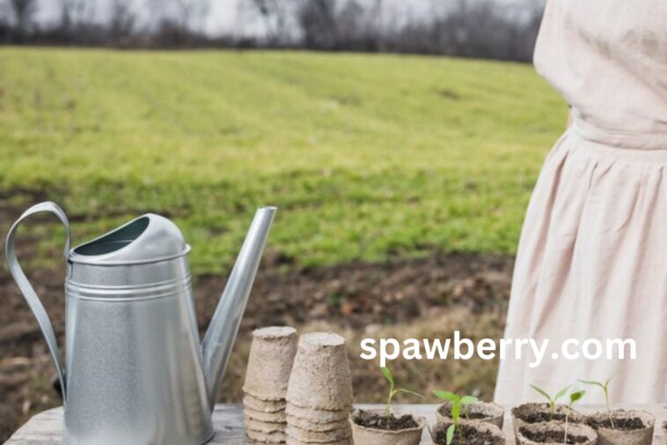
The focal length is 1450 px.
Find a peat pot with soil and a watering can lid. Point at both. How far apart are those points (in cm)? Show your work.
Peat pot with soil: pixel (386, 443), depth ≈ 147.7 cm
Watering can lid: pixel (134, 244), depth ≈ 155.2 cm
Offset in the image plane ≈ 34.2 cm
Depth offset = 155.2 - 147.7 = 7.5 cm
Total distance = sqrt(offset in the image plane^2 + depth offset^2) = sqrt(34.2^2 + 7.5^2) = 35.0 cm
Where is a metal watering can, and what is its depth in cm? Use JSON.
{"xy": [140, 337], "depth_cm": 155.8}
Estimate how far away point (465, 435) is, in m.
1.50
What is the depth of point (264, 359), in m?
1.61
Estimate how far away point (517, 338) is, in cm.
208.0
